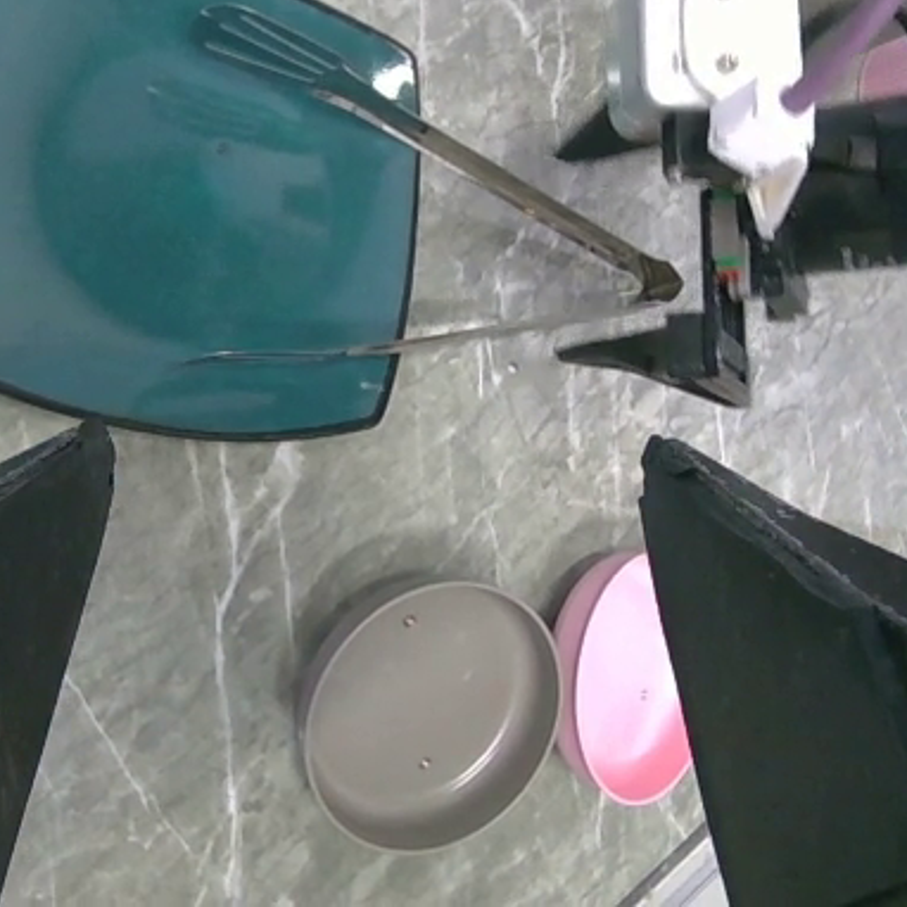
How far are you from the plate @ (x=131, y=195)? Measure from the fingertips. No need to be exact. 230 mm
